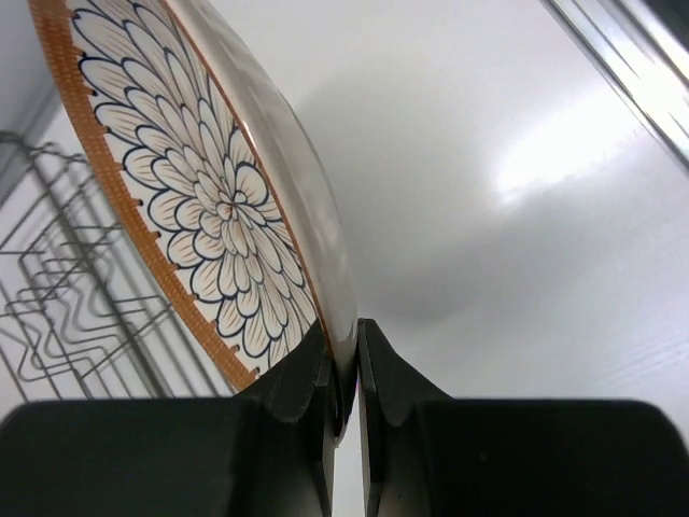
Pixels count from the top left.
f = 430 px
* **foreground pick, pixel column 159, row 134 vs pixel column 654, row 185:** pixel column 159, row 134
* **viewer distance to pixel column 250, row 237 (m):** 0.20
* **pixel column 546, row 324 depth value (m):** 0.32
* **pixel column 422, row 189 depth estimate (m):** 0.34
